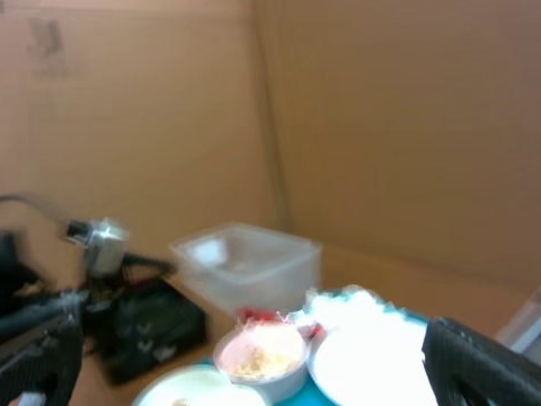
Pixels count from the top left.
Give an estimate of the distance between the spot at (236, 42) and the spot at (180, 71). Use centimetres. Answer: 19.2 centimetres
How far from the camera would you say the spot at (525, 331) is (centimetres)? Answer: 37.8 centimetres
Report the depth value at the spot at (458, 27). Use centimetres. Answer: 60.6 centimetres
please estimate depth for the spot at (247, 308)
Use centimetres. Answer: 60.8 centimetres
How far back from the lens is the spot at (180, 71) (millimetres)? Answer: 937 millimetres
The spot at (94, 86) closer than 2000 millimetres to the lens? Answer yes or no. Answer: yes
